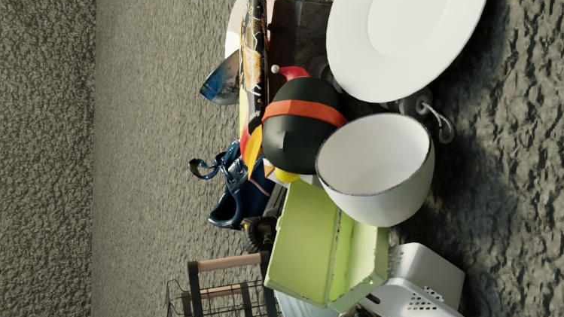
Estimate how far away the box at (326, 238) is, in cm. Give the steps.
Endpoints: (276, 230), (386, 273)
True span ≈ 12.5 cm
Apparent span = √((386 − 276)² + (273 − 230)²) = 118 px
Focal length ≈ 690 px
Distance from the camera = focal length × true span ÷ apparent span = 690 × 12.5 ÷ 118 = 73.1 cm
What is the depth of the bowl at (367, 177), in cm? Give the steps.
Endpoints: (315, 166), (435, 166)
True span ≈ 11.8 cm
Apparent span = 435 − 315 = 120 px
Distance from the camera = focal length × true span ÷ apparent span = 690 × 11.8 ÷ 120 = 67.9 cm
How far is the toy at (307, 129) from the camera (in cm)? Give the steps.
Endpoints: (292, 66), (292, 182)
True span ≈ 12.6 cm
Apparent span = 182 − 66 = 116 px
Distance from the camera = focal length × true span ÷ apparent span = 690 × 12.6 ÷ 116 = 74.9 cm
